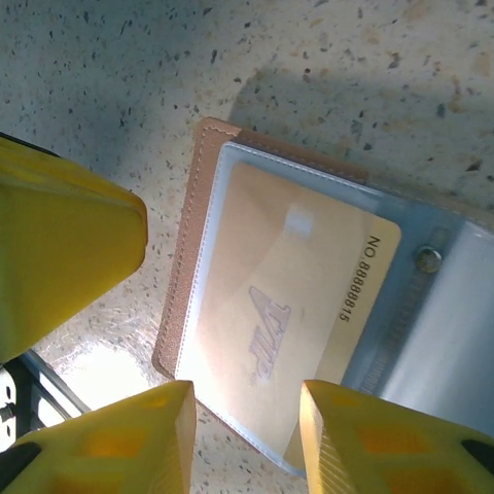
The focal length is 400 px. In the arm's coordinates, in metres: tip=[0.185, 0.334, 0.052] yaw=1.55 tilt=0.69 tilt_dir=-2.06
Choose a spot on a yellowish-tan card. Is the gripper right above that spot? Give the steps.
Yellowish-tan card: at (300, 262)
Spot straight below the gripper: (309, 355)
Error right in the image ≈ -0.003 m
Error up in the image ≈ 0.027 m
Image right, in the arm's axes = (cos(yaw), sin(yaw)) = (cos(1.55), sin(1.55)) = (0.021, 1.000)
Image up, in the arm's axes = (-sin(yaw), cos(yaw)) = (-1.000, 0.021)
Move = error right · image right + error up · image up = -0.003 · (0.021, 1.000) + 0.027 · (-1.000, 0.021) = (-0.027, -0.002) m
Goal = tip + move = (0.185, 0.334) + (-0.027, -0.002) = (0.158, 0.332) m
Length of the move = √((-0.027)² + (-0.002)²) = 0.027 m
Lined up (within 0.02 m)? 0.027 ≥ 0.02, so no
